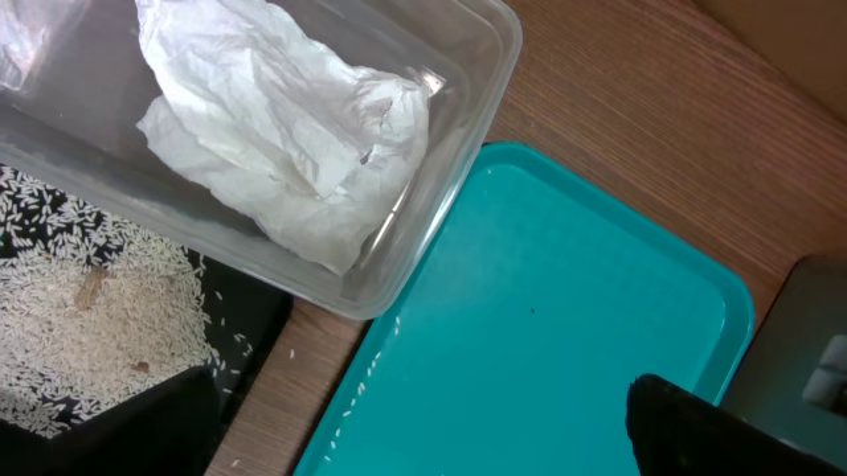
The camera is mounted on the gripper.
Which is closer to the gripper's fingertips, the white napkin @ 286,127 or the teal tray @ 560,302? Answer: The white napkin
